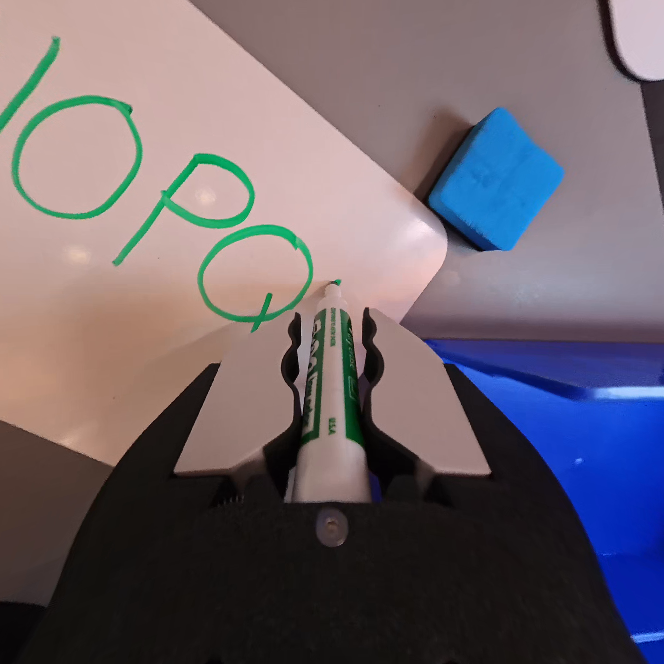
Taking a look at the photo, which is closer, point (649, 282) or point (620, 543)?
point (649, 282)

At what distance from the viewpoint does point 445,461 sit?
0.210 feet

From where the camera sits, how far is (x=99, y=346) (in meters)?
0.15

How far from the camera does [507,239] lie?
14.4cm

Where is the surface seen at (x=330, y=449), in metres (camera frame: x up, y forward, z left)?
(-0.028, 0.066, 0.000)

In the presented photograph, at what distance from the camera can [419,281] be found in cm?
16.4

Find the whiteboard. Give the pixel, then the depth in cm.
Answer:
(108,323), 15.0 cm

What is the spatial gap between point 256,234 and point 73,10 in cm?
11.4

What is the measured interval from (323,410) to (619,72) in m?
0.24

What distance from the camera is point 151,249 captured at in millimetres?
144

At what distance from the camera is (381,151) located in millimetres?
147

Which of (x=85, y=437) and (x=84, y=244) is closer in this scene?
(x=84, y=244)

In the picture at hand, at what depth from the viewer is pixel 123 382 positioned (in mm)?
159

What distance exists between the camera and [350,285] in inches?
6.32

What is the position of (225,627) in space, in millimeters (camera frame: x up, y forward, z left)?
(-41, 39, 15)

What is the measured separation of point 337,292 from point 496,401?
0.14 meters

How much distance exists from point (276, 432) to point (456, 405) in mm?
50

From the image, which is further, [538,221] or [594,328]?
[594,328]
